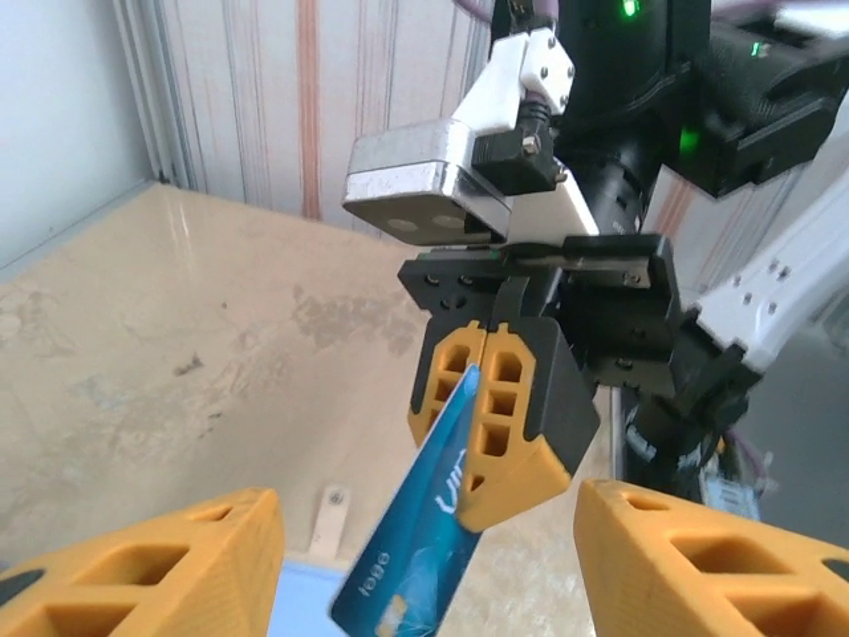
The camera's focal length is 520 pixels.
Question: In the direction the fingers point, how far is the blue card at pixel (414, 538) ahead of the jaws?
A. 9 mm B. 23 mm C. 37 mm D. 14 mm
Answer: C

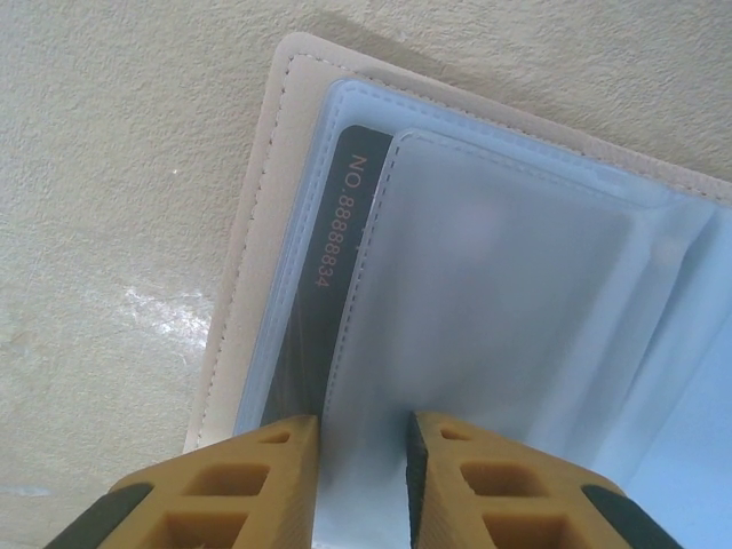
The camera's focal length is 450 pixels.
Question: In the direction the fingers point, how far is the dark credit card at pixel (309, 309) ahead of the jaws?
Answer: 12 mm.

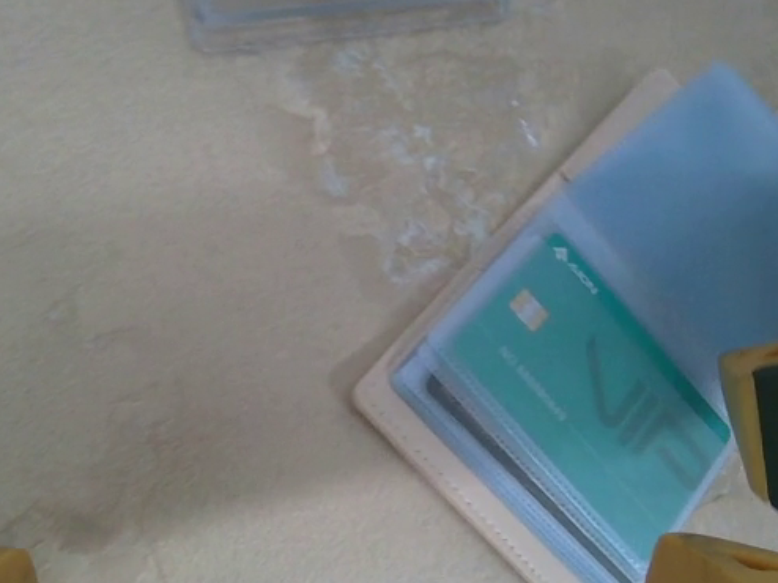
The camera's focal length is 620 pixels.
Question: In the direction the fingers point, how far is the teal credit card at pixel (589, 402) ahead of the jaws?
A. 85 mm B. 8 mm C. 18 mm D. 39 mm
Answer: A

